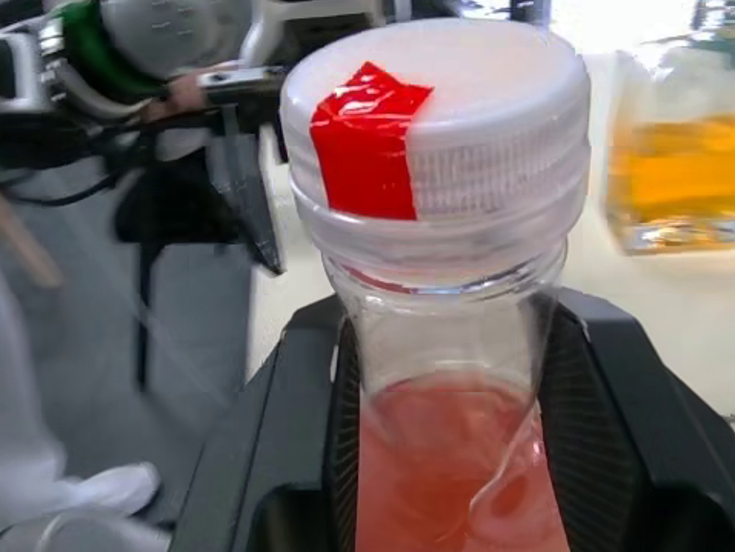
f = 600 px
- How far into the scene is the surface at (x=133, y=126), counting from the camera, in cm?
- 36.1cm.
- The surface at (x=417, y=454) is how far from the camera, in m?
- 0.093m.
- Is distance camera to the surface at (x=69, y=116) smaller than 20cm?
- No.
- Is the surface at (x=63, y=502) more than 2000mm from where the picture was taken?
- No.
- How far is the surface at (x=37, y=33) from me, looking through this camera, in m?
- 0.324m.
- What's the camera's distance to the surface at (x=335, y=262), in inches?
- 3.0in.
